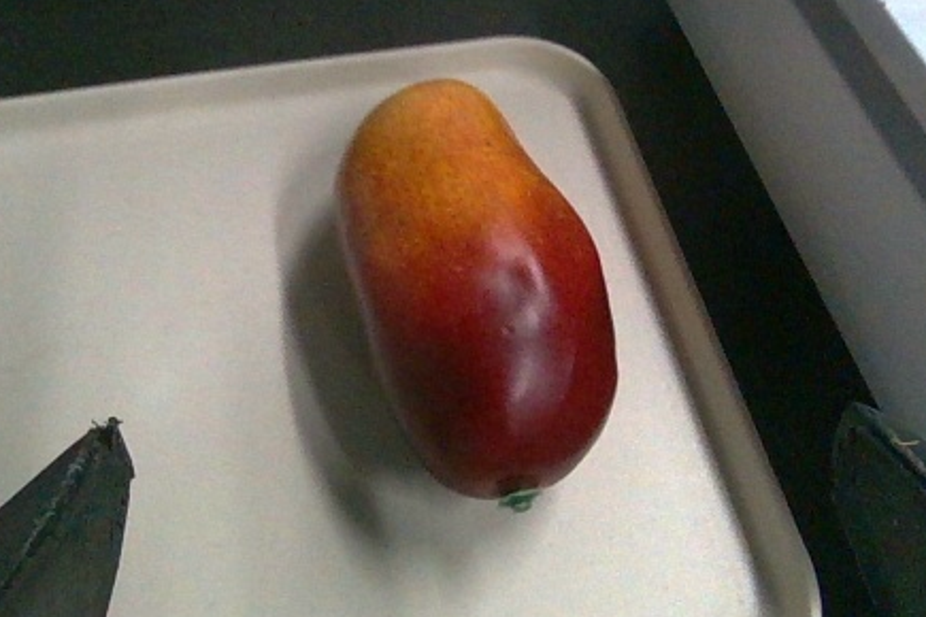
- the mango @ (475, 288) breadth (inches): 2.2
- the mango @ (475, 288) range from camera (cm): 18.6
